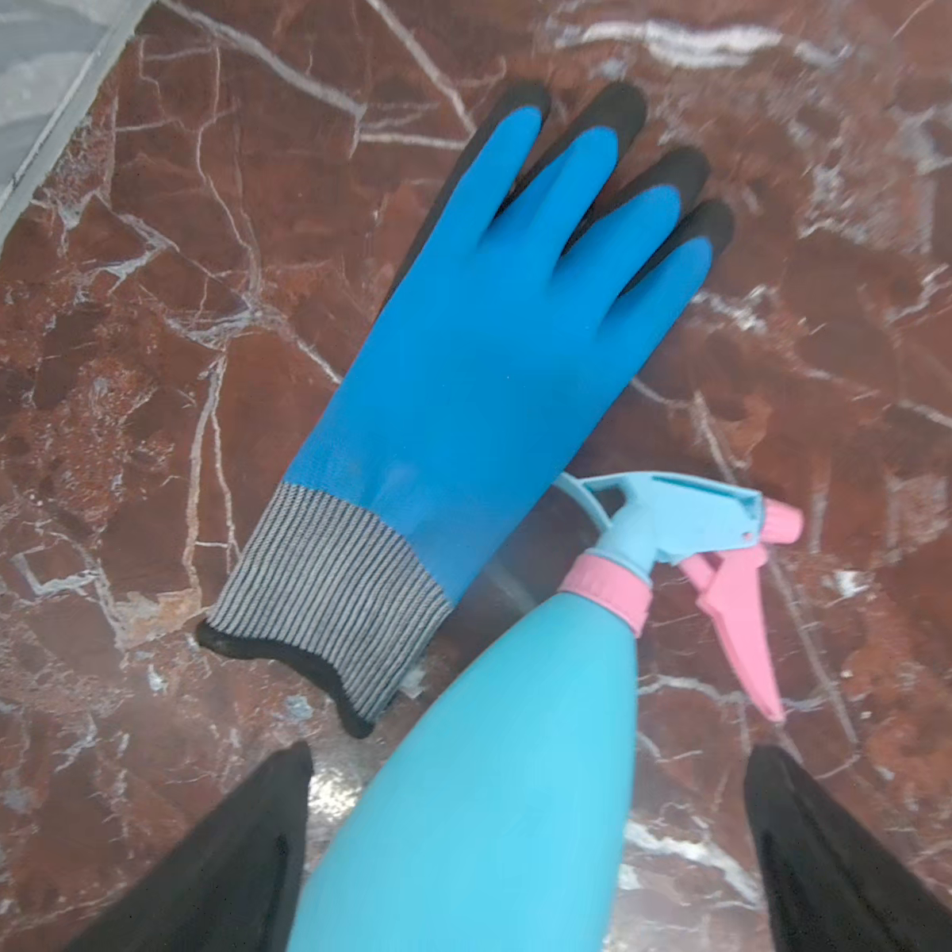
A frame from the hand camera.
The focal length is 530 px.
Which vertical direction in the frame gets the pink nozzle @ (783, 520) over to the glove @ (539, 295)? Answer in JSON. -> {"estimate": "up"}
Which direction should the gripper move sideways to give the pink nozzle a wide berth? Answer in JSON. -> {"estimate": "left"}
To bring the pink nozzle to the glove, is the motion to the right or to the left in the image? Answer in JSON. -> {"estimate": "left"}
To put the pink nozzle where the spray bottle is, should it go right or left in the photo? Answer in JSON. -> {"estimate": "left"}
